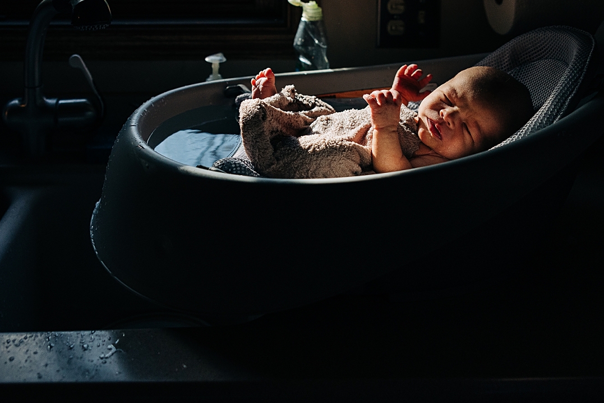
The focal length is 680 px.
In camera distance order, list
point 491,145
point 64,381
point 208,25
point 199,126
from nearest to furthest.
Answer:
point 64,381 < point 491,145 < point 199,126 < point 208,25

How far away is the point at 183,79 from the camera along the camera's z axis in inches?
50.9

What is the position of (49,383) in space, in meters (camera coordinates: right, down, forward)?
(-0.21, 0.15, 0.58)

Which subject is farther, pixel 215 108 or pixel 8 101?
pixel 8 101

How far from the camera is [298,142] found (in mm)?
844

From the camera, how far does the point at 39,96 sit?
113cm

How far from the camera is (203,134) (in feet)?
3.14

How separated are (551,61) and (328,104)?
32 centimetres

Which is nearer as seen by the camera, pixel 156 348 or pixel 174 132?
pixel 156 348

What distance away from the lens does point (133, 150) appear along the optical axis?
70 centimetres

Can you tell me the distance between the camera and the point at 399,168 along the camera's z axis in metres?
0.81

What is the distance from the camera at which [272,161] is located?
0.83 metres

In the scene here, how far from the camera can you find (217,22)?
1281 millimetres

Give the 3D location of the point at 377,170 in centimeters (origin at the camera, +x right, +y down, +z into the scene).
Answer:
(9, -4, 83)

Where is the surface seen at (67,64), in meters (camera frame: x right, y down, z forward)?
(-0.43, -0.25, 1.27)

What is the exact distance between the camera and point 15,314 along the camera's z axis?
0.96 m

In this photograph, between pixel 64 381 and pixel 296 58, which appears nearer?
pixel 64 381

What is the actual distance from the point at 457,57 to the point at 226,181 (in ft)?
1.92

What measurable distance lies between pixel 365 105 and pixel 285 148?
234 mm

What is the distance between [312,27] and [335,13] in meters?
0.10

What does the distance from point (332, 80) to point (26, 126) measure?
0.50 m

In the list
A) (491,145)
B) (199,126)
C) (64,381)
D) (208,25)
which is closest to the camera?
(64,381)

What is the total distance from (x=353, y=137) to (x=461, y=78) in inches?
6.1
